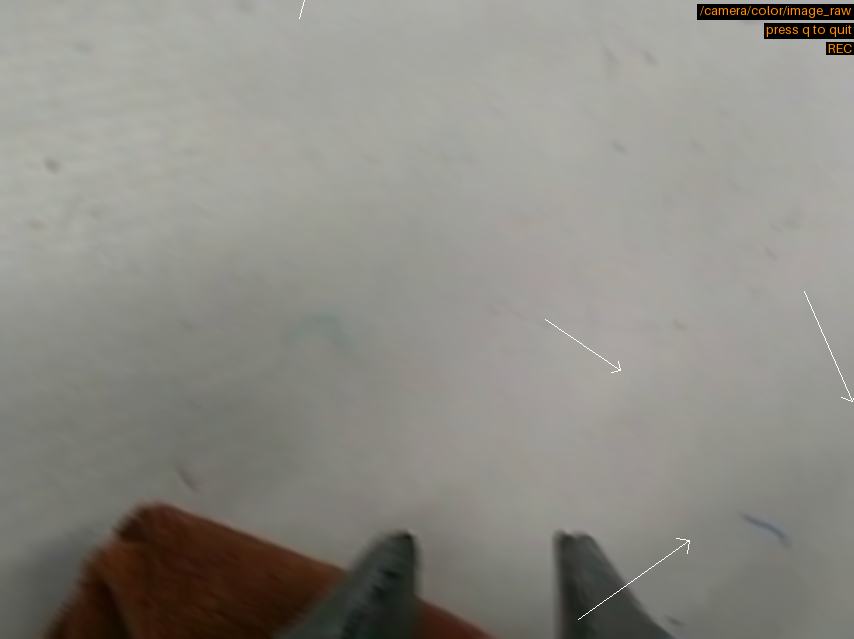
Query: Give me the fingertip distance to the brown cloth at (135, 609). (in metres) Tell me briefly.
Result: About 0.048 m.
